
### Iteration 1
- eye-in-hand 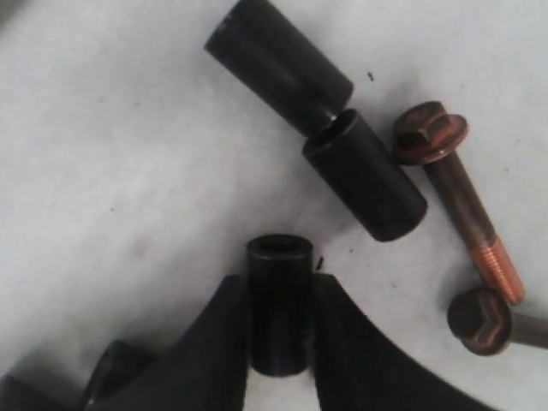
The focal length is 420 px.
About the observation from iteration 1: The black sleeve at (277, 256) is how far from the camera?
around 0.105 metres

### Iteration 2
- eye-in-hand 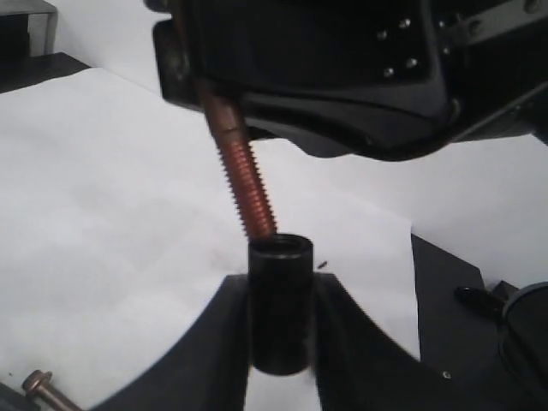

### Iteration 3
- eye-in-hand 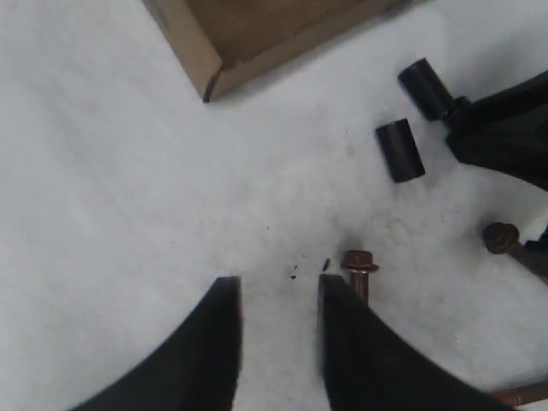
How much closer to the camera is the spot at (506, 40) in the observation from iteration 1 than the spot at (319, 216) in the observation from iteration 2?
0.456 metres
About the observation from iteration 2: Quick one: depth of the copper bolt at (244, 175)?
around 0.114 metres
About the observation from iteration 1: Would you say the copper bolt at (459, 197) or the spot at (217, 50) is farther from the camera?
the copper bolt at (459, 197)
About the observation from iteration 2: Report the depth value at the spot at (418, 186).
around 0.629 metres
